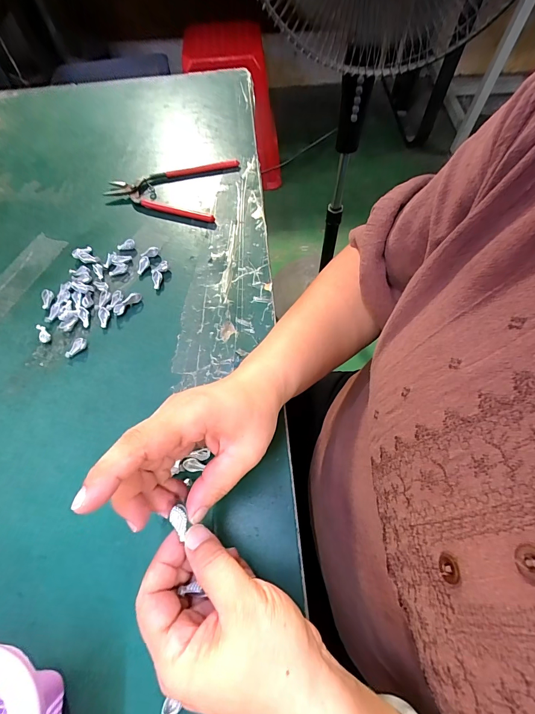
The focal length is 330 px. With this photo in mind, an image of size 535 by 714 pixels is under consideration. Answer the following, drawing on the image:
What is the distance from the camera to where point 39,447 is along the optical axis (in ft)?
0.952

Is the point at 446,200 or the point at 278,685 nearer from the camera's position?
the point at 278,685

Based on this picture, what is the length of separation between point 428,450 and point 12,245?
489 millimetres

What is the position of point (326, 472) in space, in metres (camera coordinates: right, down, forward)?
(0.059, 0.115, 0.333)

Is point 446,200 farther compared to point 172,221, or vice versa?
point 172,221

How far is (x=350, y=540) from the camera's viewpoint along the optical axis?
27.6cm

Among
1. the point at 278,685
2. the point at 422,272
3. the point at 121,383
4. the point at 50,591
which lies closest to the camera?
the point at 278,685

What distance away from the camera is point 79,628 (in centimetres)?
23.1

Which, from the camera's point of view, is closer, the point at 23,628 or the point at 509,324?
the point at 509,324

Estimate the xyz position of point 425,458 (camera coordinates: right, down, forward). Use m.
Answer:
(0.089, 0.057, 0.189)

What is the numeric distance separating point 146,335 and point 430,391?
26.2 cm

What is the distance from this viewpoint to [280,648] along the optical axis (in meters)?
0.162

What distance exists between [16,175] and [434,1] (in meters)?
0.659

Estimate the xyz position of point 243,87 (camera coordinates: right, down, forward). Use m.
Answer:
(-0.037, -0.420, 0.521)

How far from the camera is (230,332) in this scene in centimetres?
33.1

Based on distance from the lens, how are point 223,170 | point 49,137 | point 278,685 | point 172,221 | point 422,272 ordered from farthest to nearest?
1. point 49,137
2. point 223,170
3. point 172,221
4. point 422,272
5. point 278,685

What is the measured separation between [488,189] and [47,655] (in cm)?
39.8

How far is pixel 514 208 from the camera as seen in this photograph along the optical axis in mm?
170

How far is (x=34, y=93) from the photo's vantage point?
551mm

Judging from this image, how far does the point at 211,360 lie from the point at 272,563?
0.175 meters

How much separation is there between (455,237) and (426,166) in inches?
71.79

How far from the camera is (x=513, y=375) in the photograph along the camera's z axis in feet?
0.526

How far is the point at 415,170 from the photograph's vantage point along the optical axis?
5.350 ft
